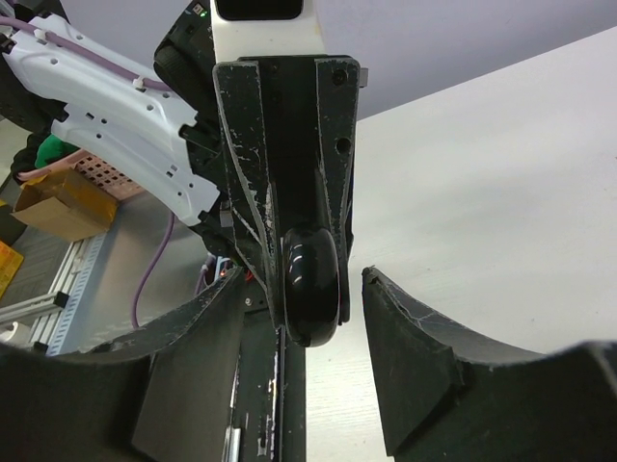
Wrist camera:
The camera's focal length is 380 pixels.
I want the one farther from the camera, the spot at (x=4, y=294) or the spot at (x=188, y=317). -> The spot at (x=4, y=294)
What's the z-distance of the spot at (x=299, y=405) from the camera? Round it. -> 45cm
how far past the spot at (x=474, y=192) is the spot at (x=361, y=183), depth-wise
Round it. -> 10cm
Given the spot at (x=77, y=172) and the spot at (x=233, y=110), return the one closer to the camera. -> The spot at (x=233, y=110)
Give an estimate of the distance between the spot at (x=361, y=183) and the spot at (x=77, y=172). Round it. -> 60cm
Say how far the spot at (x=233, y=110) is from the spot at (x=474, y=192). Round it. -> 43cm
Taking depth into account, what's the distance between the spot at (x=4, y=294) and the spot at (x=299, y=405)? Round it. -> 268cm
